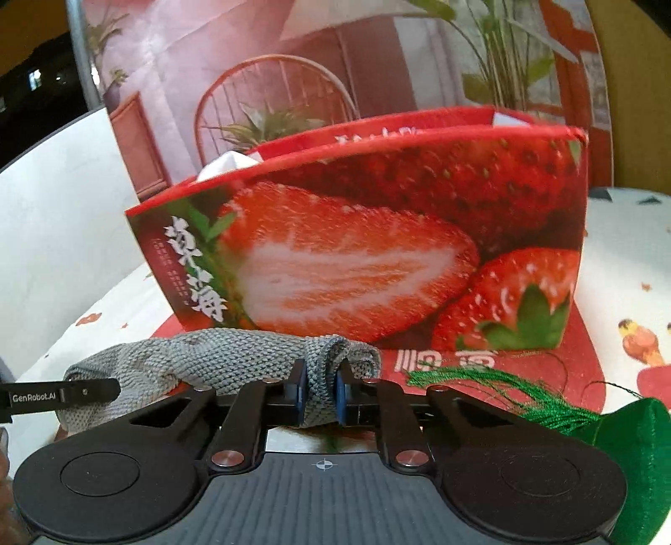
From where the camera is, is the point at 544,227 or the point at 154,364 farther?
the point at 154,364

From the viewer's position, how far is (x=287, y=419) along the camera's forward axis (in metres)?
0.087

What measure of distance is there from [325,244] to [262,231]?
0.039 m

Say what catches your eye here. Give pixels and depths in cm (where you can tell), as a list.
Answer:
- grey cloth (210, 356)
- strawberry box (378, 252): 16.6 cm

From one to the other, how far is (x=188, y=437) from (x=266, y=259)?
0.140 metres

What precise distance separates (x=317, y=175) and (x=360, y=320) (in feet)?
0.305

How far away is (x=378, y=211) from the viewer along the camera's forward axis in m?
0.152

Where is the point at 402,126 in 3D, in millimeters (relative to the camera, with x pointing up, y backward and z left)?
(196, -322, -91)

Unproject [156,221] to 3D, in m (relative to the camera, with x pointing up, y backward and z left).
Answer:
(0.054, -0.209, 0.128)

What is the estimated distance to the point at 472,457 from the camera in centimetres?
5.3

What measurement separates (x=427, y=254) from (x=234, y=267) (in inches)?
4.87

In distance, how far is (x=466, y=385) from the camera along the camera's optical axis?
0.557 ft

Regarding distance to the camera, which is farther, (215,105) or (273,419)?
(215,105)

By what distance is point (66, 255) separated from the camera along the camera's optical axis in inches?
34.99

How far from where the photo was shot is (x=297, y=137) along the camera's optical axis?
1.221 ft

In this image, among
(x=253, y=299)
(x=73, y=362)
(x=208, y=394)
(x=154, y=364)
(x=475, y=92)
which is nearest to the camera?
(x=208, y=394)

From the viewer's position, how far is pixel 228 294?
0.223m

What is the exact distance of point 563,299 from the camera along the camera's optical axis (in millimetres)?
141
